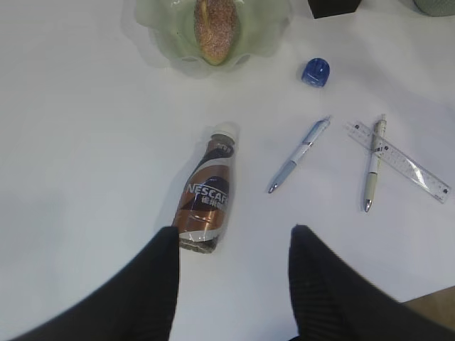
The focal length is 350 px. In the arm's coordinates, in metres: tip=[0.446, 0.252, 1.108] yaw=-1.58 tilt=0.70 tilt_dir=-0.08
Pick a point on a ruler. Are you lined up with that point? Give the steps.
Ruler: at (359, 131)
Where the gripper would land, going straight down: (212, 270)
Error right in the picture ≈ 0.205 m
Error up in the picture ≈ 0.193 m
Picture right, in the arm's axes = (cos(yaw), sin(yaw)) = (cos(-1.58), sin(-1.58)) = (-0.009, -1.000)
Picture up, in the arm's axes = (-sin(yaw), cos(yaw)) = (1.000, -0.009)
Move = error right × picture right + error up × picture up = 0.205 × (-0.009, -1.000) + 0.193 × (1.000, -0.009) = (0.191, -0.207) m
Goal = tip + move = (0.446, 0.252) + (0.191, -0.207) = (0.637, 0.045) m
Distance to move = √(0.191² + (-0.207)²) = 0.282 m
Lined up (within 0.02 m)? 0.282 ≥ 0.02, so no
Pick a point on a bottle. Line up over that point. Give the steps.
Bottle: at (204, 200)
Where the gripper would land, going straight down: (212, 270)
Error right in the picture ≈ -0.013 m
Error up in the picture ≈ 0.075 m
Picture right, in the arm's axes = (cos(yaw), sin(yaw)) = (cos(-1.58), sin(-1.58)) = (-0.009, -1.000)
Picture up, in the arm's axes = (-sin(yaw), cos(yaw)) = (1.000, -0.009)
Move = error right × picture right + error up × picture up = -0.013 × (-0.009, -1.000) + 0.075 × (1.000, -0.009) = (0.075, 0.012) m
Goal = tip + move = (0.446, 0.252) + (0.075, 0.012) = (0.521, 0.264) m
Distance to move = √(0.075² + 0.012²) = 0.076 m
Already lined up (within 0.02 m)? 0.076 ≥ 0.02, so no
